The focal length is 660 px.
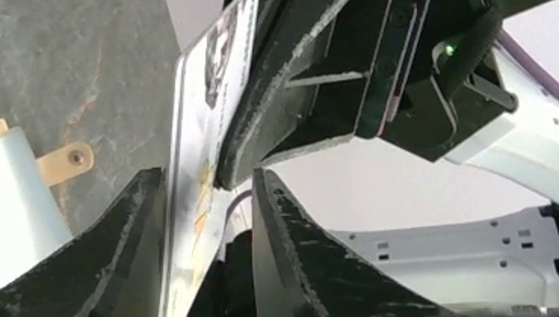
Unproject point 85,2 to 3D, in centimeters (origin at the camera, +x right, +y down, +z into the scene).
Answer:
(-17.0, -13.6, 54.9)

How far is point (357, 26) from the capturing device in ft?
0.727

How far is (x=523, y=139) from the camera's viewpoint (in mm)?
381

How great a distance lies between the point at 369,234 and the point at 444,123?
23.6 cm

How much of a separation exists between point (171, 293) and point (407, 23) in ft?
0.418

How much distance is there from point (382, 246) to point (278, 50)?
382 mm

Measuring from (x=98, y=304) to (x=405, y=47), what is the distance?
0.570 feet

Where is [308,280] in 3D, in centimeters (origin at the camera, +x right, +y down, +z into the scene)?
(0.3, 1.5, 8.6)

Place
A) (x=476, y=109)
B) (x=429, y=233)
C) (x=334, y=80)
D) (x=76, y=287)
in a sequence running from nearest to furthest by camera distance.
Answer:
(x=76, y=287) < (x=334, y=80) < (x=476, y=109) < (x=429, y=233)

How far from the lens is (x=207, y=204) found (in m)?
0.170

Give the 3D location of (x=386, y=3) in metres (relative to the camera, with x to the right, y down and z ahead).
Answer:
(0.035, -0.051, 0.217)

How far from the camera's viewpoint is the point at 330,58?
0.730 ft

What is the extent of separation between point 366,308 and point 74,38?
0.494 metres

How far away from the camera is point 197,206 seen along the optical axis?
0.158 m

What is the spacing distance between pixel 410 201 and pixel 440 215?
0.042 metres

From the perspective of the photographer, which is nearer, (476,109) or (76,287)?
(76,287)

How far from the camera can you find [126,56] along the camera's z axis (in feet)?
2.022

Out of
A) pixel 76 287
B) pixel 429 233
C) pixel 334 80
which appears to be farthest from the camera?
pixel 429 233

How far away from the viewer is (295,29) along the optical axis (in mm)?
184

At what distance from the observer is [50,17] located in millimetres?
489

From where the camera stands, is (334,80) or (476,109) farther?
(476,109)

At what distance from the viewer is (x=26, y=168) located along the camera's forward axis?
14.73 inches
